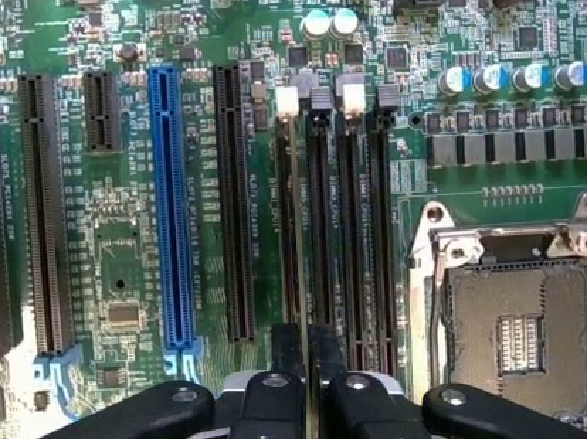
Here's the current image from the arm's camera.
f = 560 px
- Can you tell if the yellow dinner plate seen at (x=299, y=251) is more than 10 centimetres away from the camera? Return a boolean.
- There isn't a yellow dinner plate in this view.
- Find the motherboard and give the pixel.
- (x=118, y=252)
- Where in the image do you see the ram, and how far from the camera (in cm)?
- (x=302, y=251), 19.0 centimetres
